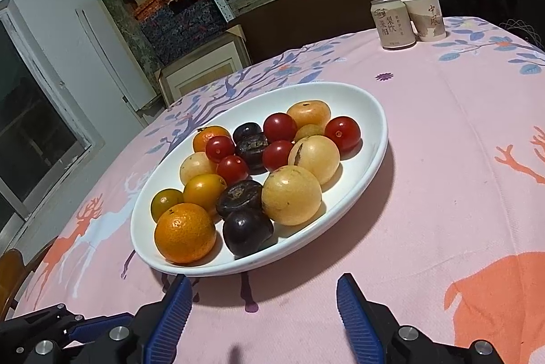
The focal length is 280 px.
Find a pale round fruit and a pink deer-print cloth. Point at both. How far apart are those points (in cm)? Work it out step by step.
Pale round fruit: pixel (292, 190), depth ≈ 17.0 cm
Pink deer-print cloth: pixel (487, 225), depth ≈ 12.7 cm
Gap across the image ≈ 11.9 cm
Depth gap = 17.0 - 12.7 = 4.3 cm
Straight-line distance = √(gap across the image² + depth gap²) = √(11.9² + 4.3²) = 12.7 cm
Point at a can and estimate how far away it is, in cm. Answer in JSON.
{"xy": [389, 14], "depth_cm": 33.7}
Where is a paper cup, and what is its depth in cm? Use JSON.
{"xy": [424, 7], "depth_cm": 31.1}
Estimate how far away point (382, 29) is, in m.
0.368
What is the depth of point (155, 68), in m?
1.576
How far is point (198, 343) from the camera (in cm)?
16.5
